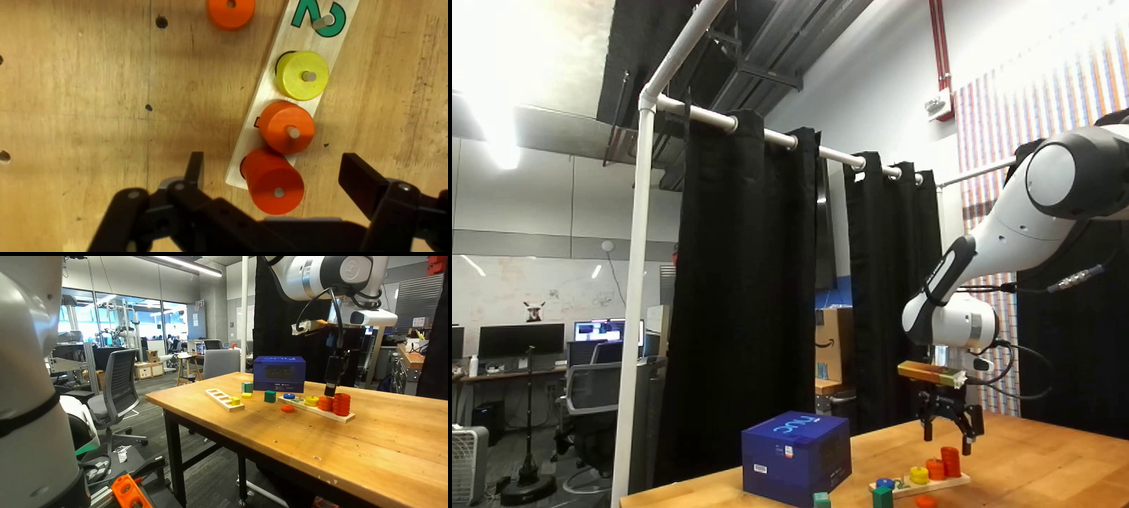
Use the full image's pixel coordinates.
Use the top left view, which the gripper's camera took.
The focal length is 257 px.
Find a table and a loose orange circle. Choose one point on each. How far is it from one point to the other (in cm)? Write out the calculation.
Table: pixel (105, 88), depth ≈ 21.3 cm
Loose orange circle: pixel (232, 12), depth ≈ 19.8 cm
Difference in the image plane ≈ 11.8 cm
Depth difference = 21.3 − 19.8 = 1.5 cm
Distance = √(difference in the image plane² + depth difference²) = √(11.8² + 1.5²) = 11.9 cm
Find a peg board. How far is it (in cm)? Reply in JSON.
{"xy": [257, 101], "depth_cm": 21.3}
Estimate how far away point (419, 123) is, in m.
0.241
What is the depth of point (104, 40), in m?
0.205
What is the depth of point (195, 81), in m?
0.217
